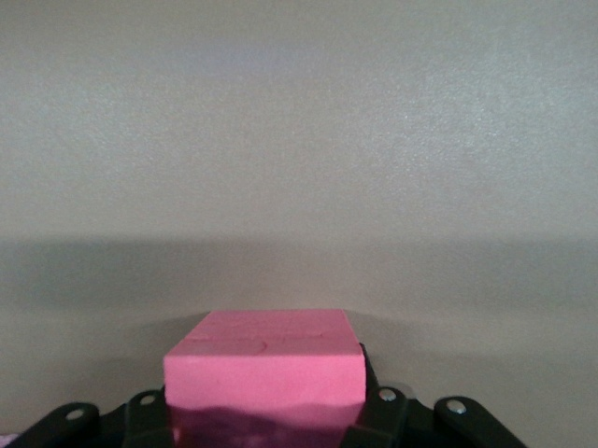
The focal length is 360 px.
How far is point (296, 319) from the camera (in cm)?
14.7
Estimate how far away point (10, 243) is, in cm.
16.2
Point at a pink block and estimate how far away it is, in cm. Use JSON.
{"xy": [256, 378], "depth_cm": 10.4}
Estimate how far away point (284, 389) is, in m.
0.105
